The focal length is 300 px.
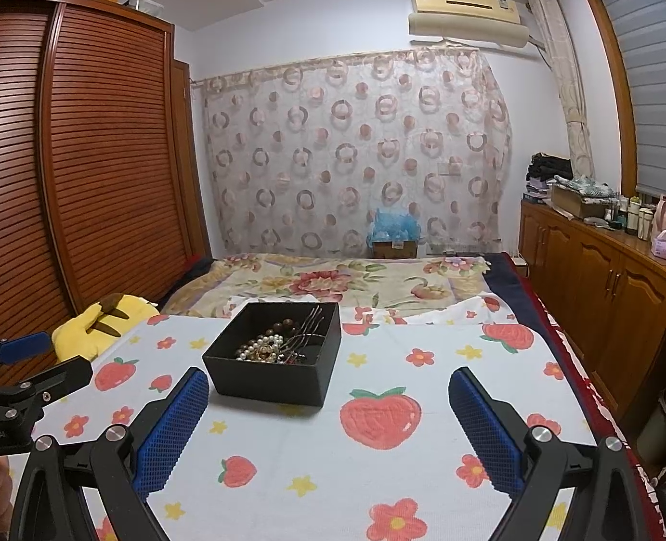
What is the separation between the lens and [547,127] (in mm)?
1604

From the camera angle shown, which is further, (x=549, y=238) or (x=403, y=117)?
(x=403, y=117)

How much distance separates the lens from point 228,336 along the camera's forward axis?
340 mm

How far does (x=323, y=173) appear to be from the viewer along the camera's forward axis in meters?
2.097

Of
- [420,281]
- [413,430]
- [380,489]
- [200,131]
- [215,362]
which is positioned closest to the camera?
[380,489]

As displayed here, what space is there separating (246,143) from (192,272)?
1.259m

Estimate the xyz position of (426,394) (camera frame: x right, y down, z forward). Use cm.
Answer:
(9.9, 12.9, 28.1)

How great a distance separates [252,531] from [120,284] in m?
1.090

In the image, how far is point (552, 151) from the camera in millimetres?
1658

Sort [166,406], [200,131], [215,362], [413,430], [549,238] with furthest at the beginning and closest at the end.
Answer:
[200,131] > [549,238] > [215,362] > [413,430] > [166,406]

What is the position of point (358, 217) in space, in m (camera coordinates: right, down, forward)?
(0.189, -0.392, 2.181)

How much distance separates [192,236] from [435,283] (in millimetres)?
1198

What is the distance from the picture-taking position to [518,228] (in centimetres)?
195.8

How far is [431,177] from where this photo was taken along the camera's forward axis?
197.9cm

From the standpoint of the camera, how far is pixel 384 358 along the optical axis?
0.347 m

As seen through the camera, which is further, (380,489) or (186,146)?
(186,146)

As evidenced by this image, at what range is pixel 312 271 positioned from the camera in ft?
4.688

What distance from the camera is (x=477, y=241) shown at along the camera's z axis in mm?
2015

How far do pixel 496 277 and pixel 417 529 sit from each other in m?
1.224

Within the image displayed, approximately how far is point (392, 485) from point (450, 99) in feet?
7.268

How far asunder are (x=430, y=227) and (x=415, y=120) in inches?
31.37

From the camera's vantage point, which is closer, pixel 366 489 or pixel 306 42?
pixel 366 489

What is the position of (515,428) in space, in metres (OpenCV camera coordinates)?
(0.053, 0.044, 0.064)
